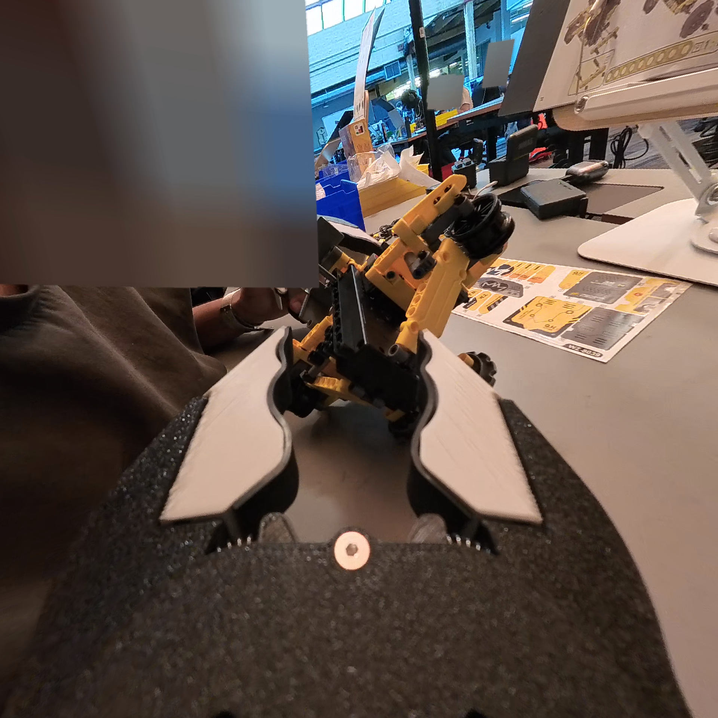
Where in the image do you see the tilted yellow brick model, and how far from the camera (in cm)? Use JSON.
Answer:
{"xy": [392, 310], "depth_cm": 20.0}

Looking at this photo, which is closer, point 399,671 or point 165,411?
point 399,671

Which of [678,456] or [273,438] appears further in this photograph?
[678,456]

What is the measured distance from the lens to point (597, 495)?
15.6cm

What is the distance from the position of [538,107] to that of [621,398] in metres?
0.332

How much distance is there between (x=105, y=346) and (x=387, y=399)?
0.217 meters

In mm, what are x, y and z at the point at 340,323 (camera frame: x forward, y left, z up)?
(169, 10, 20)

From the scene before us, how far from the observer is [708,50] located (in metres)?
0.192

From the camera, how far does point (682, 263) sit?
269 mm

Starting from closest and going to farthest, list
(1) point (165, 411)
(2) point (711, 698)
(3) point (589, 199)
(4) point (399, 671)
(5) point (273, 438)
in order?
(4) point (399, 671)
(5) point (273, 438)
(2) point (711, 698)
(1) point (165, 411)
(3) point (589, 199)

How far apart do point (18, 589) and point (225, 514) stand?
7.53 inches

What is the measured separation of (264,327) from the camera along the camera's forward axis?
1.520ft

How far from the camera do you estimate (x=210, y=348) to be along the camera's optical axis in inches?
17.88

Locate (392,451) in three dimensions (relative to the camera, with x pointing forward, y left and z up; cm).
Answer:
(21.5, -2.4, -6.6)

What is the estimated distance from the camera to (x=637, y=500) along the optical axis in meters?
0.148

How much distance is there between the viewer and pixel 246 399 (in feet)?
0.297

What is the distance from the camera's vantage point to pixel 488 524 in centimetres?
6.1

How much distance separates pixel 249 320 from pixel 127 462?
0.214 metres
